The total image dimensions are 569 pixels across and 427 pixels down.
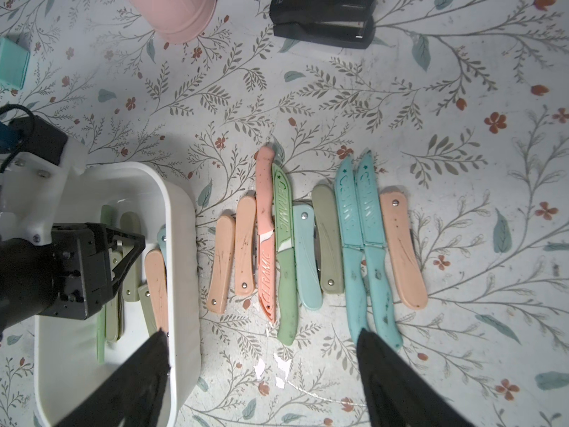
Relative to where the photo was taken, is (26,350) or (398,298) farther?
(26,350)

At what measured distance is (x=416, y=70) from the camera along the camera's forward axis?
240mm

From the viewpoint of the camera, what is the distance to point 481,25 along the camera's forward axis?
233 mm

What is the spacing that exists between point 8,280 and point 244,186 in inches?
7.70

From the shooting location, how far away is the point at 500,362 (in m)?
0.215

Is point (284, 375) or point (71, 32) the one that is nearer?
point (284, 375)

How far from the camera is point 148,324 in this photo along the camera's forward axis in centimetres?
26.4

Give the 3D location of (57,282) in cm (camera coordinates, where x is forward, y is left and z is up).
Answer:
(17.6, 17.9, -5.1)

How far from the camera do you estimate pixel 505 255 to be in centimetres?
21.9

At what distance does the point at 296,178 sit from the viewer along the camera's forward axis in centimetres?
25.5

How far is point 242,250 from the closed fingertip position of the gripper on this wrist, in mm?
160

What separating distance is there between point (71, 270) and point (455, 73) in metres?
0.369

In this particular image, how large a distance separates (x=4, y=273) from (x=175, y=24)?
294mm

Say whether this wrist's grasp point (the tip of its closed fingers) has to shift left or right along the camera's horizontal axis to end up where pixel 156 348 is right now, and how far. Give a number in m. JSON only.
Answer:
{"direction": "left", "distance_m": 0.039}

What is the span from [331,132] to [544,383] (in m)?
0.262

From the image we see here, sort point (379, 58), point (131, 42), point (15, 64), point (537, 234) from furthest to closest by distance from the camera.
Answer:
point (15, 64)
point (131, 42)
point (379, 58)
point (537, 234)

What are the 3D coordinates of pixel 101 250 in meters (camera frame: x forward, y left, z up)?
(0.194, 0.157, -0.029)

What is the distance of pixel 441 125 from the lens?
0.233m

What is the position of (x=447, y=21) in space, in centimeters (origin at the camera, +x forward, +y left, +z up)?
(23.8, -15.5, 17.1)

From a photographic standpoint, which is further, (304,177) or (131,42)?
(131,42)

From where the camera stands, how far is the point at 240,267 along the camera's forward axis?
0.819 ft

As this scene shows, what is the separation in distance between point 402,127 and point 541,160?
11.1cm

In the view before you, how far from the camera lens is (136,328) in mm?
276

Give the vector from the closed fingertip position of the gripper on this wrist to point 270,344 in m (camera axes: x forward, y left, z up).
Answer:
(0.154, 0.009, -0.078)

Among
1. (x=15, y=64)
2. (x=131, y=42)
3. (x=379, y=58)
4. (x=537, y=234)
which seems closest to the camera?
(x=537, y=234)

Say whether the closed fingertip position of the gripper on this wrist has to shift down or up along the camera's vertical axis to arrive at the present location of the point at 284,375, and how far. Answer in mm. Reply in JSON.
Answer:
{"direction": "down", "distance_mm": 103}

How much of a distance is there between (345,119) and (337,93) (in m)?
0.027
